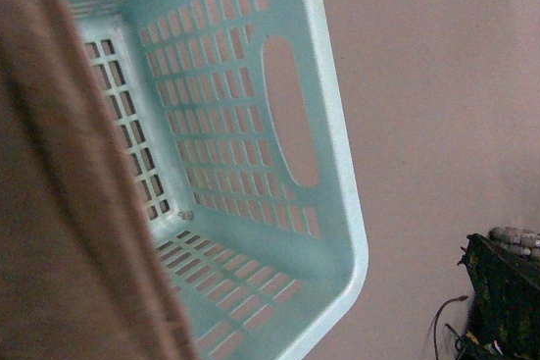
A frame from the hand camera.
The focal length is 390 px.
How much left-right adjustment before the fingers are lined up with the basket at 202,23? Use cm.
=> 5.3 centimetres to the left
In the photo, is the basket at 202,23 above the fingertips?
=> yes
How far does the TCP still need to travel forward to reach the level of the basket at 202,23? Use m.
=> 0.228 metres
